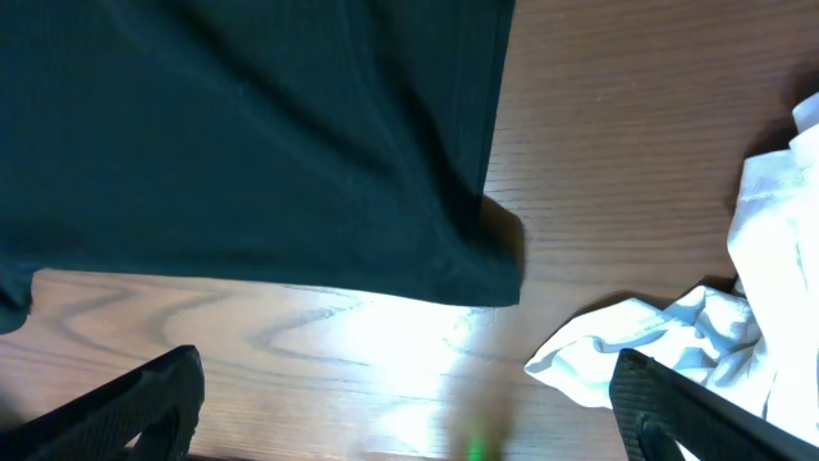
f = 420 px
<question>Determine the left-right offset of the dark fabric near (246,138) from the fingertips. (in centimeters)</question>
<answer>9.5 centimeters left.</answer>
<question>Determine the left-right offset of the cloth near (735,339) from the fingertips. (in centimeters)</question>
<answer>18.1 centimeters right.</answer>
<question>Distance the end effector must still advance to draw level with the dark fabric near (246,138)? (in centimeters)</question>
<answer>17.2 centimeters.</answer>
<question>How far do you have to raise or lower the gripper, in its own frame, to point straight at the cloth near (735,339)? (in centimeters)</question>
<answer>7.9 centimeters down.</answer>
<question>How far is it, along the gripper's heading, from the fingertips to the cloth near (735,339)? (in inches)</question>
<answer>4.3 inches.</answer>
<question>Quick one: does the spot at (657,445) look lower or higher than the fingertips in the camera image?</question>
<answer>Lower.</answer>
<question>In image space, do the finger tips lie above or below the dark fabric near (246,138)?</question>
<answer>Below.</answer>
